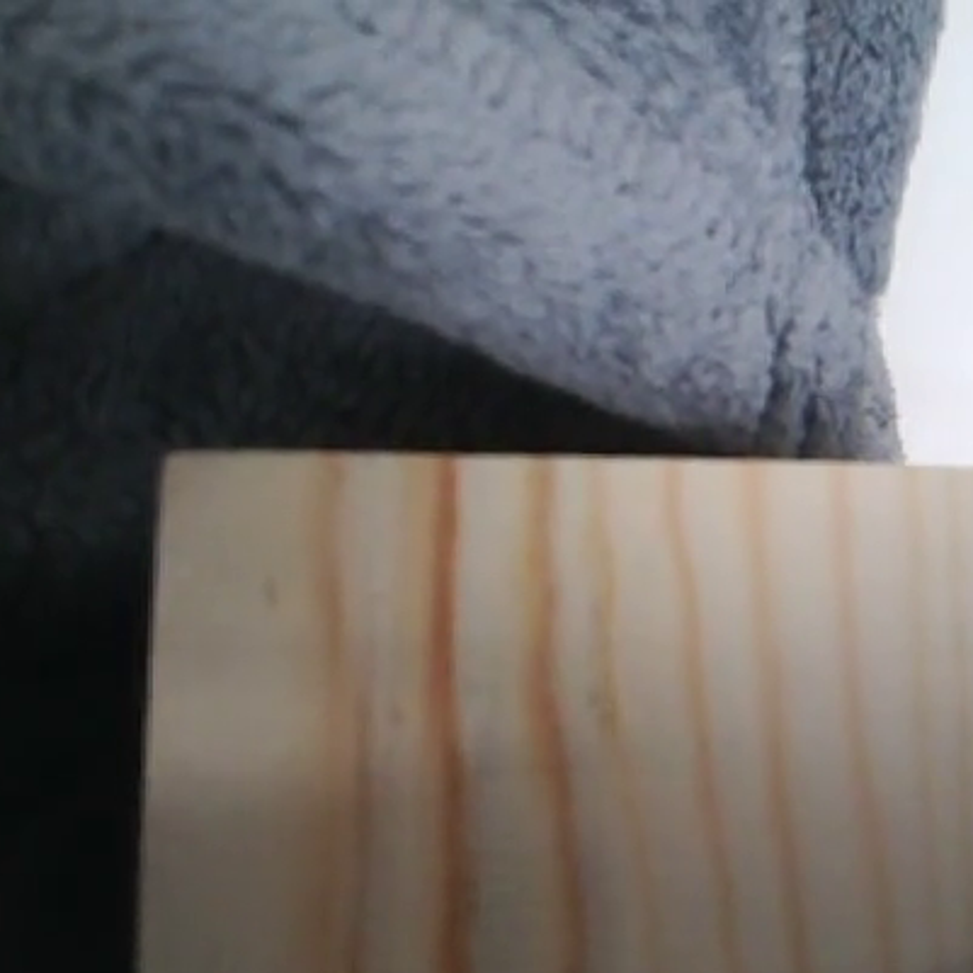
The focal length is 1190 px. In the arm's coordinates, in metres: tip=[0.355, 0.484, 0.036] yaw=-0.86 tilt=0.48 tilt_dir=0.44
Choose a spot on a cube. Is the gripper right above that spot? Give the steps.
Cube: pixel (658, 801)
Going straight down, the gripper lands at: (635, 868)
Gap right in the image ≈ -0.005 m
Gap up in the image ≈ 0.011 m
Image right, in the arm's axes = (cos(yaw), sin(yaw)) = (cos(-0.86), sin(-0.86)) = (0.652, -0.758)
Image up, in the arm's axes = (-sin(yaw), cos(yaw)) = (0.758, 0.652)
Move = gap right × image right + gap up × image up = -0.005 × (0.652, -0.758) + 0.011 × (0.758, 0.652) = (0.005, 0.011) m
Goal = tip + move = (0.355, 0.484) + (0.005, 0.011) = (0.360, 0.495) m
Distance to move = √(0.005² + 0.011²) = 0.012 m
Lined up (within 0.02 m)? 0.012 < 0.02, so yes
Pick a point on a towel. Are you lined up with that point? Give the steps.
Towel: pixel (452, 195)
Going straight down, the gripper lands at: (635, 868)
Gap right in the image ≈ -0.021 m
Gap up in the image ≈ 0.054 m
Image right, in the arm's axes = (cos(yaw), sin(yaw)) = (cos(-0.86), sin(-0.86)) = (0.652, -0.758)
Image up, in the arm's axes = (-sin(yaw), cos(yaw)) = (0.758, 0.652)
Move = gap right × image right + gap up × image up = -0.021 × (0.652, -0.758) + 0.054 × (0.758, 0.652) = (0.027, 0.051) m
Goal = tip + move = (0.355, 0.484) + (0.027, 0.051) = (0.382, 0.535) m
Distance to move = √(0.027² + 0.051²) = 0.058 m
Lined up (within 0.02 m)? 0.058 ≥ 0.02, so no
